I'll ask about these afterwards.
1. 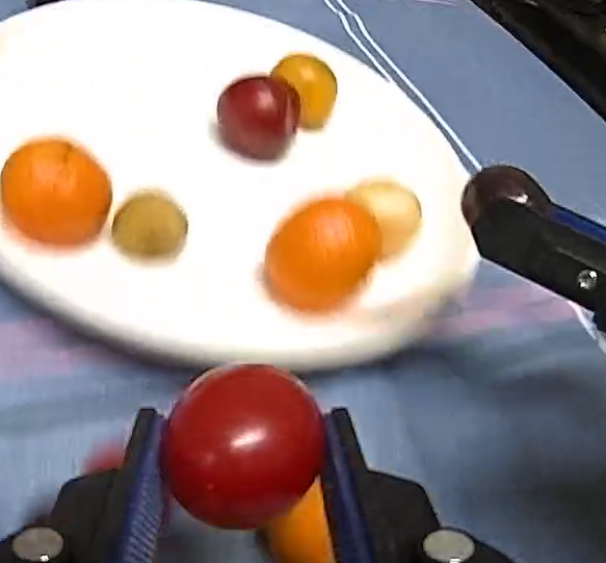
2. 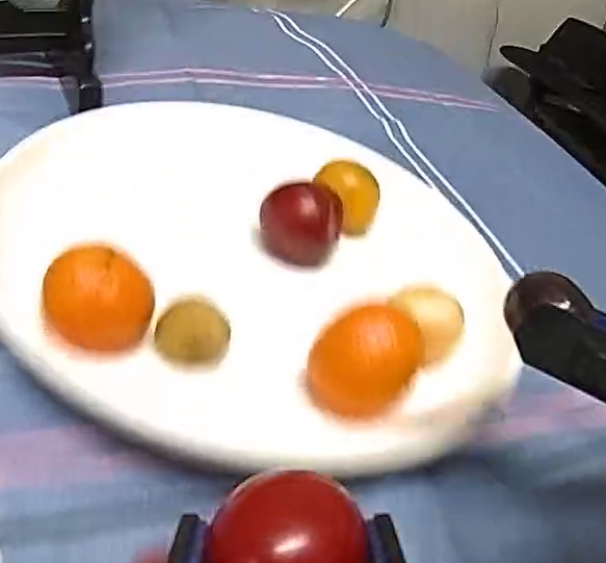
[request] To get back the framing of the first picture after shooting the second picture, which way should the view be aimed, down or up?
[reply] down
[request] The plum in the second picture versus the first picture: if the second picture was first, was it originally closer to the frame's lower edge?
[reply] yes
